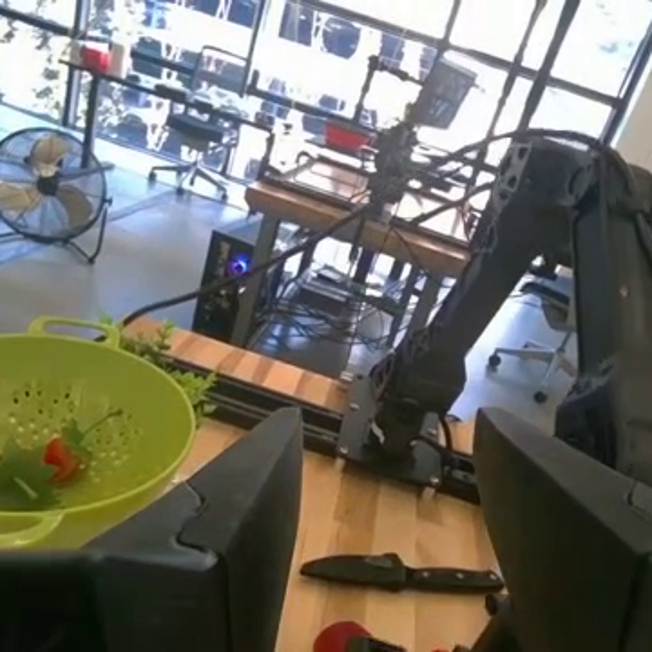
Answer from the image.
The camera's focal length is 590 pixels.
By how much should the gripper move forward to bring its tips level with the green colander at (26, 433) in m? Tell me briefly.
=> Approximately 0.200 metres.
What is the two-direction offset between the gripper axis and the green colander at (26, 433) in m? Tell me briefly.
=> Move 0.195 metres left and 0.116 metres down to align with the green colander at (26, 433).
